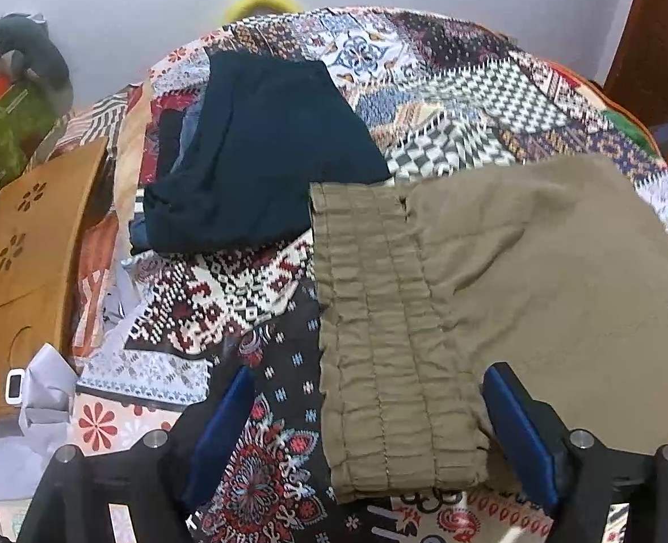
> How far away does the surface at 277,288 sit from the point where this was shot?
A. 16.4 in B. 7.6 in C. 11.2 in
C.
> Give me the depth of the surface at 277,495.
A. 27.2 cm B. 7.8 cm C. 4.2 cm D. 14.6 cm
D.
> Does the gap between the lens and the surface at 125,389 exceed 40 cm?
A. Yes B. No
B.
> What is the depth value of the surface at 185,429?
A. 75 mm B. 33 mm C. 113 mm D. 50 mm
A.
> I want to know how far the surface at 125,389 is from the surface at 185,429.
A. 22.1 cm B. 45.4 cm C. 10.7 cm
A.
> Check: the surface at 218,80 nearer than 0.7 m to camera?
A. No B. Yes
B.
